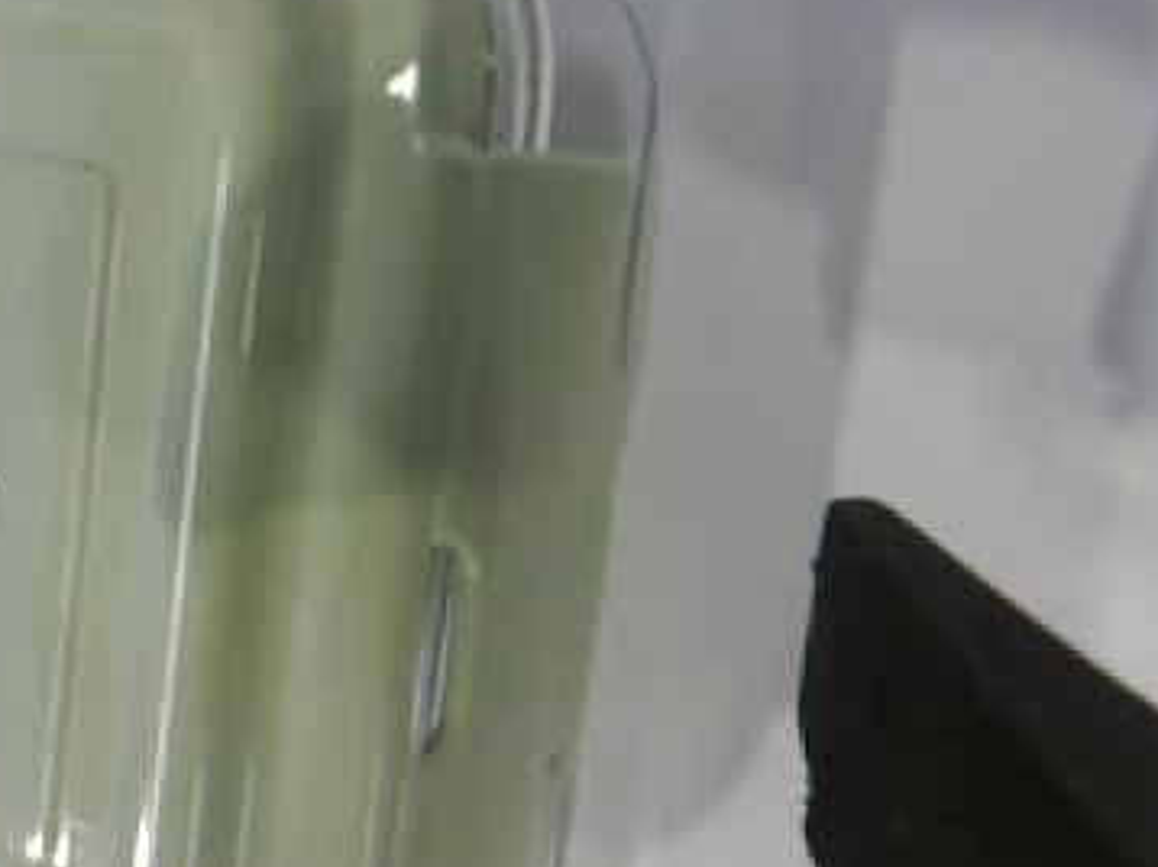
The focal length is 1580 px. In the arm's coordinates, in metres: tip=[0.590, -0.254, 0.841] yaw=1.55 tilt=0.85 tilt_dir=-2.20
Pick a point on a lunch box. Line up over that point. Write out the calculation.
Lunch box: pixel (192, 435)
Going straight down, the gripper lands at: (528, 578)
Error right in the image ≈ -0.022 m
Error up in the image ≈ 0.013 m
Image right, in the arm's axes = (cos(yaw), sin(yaw)) = (cos(1.55), sin(1.55)) = (0.021, 1.000)
Image up, in the arm's axes = (-sin(yaw), cos(yaw)) = (-1.000, 0.021)
Move = error right × image right + error up × image up = -0.022 × (0.021, 1.000) + 0.013 × (-1.000, 0.021) = (-0.013, -0.022) m
New position = tip + move = (0.590, -0.254) + (-0.013, -0.022) = (0.577, -0.276) m
Length of the move = √((-0.013)² + (-0.022)²) = 0.026 m
Lined up to begin with (within 0.02 m)? 0.026 ≥ 0.02, so no
